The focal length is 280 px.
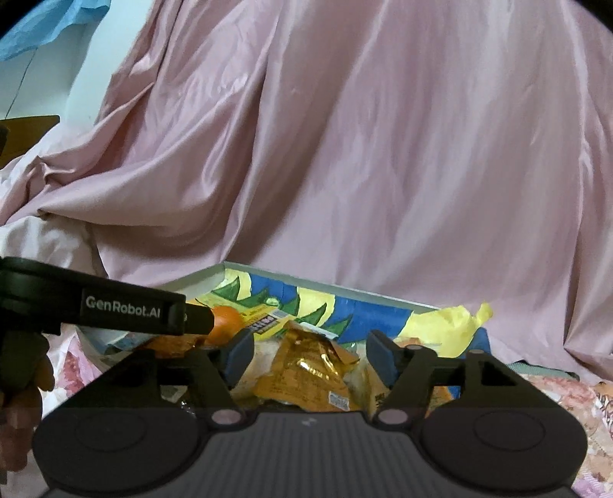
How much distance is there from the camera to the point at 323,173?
0.432 m

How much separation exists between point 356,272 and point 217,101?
33.1cm

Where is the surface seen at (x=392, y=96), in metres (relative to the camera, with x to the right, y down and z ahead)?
(0.125, -0.258, 0.365)

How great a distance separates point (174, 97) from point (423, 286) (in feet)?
1.640

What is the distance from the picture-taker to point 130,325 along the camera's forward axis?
0.330 ft

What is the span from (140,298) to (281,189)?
35.8cm

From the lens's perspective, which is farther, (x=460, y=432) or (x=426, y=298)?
(x=426, y=298)

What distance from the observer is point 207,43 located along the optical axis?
349mm

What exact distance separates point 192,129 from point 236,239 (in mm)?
172

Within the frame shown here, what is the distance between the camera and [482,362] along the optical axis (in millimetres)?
75

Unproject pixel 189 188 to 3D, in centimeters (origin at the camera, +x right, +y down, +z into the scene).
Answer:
(-15.4, -9.8, 33.0)

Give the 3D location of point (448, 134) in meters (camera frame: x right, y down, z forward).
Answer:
(0.183, -0.173, 0.313)

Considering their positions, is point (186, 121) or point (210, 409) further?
point (186, 121)

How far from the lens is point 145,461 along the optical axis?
0.036 meters

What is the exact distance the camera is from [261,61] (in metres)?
0.312

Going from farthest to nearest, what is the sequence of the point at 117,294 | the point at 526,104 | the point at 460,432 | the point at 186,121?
1. the point at 186,121
2. the point at 526,104
3. the point at 117,294
4. the point at 460,432

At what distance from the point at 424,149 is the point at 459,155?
5.0cm

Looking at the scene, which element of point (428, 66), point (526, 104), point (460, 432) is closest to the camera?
point (460, 432)

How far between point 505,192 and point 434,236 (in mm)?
126

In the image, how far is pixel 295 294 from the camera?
0.368 metres

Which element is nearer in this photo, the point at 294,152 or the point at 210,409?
the point at 210,409

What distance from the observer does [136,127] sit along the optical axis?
379 mm

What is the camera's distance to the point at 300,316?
0.344 metres
